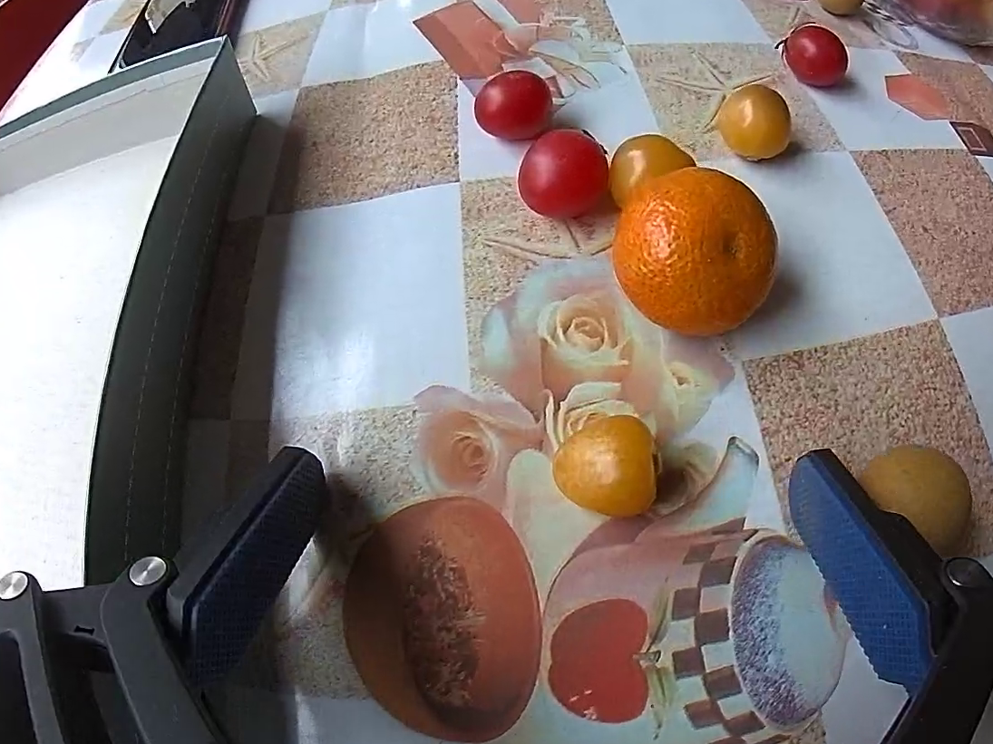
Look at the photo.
What's the grasp width for the small yellow-orange fruit at <606, 466>? In cm, please. Digits only.
2.0

Given the small yellow-orange fruit at <606, 466> and the phone, return the one farther from the camera.
phone

Could you estimate how far the brown round fruit at <917, 497> is from the camera? In cm, please. Digits only.
8.8

Please compute the straight-line distance between the small yellow-orange fruit at <606, 466> and the phone at <187, 8>. In cm, please. Digits only.
31.7

